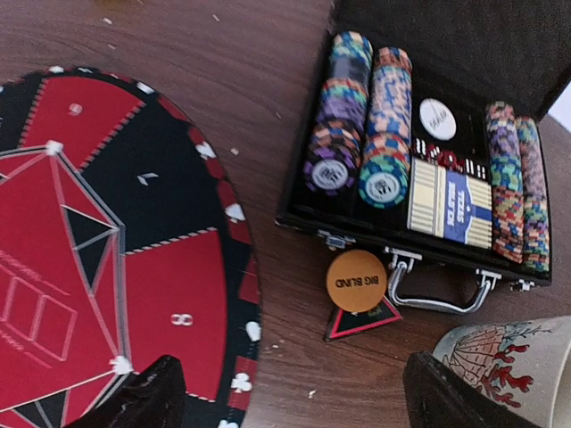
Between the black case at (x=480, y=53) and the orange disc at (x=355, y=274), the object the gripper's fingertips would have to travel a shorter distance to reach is the orange disc.
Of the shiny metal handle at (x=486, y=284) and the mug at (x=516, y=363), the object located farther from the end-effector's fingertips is the shiny metal handle.
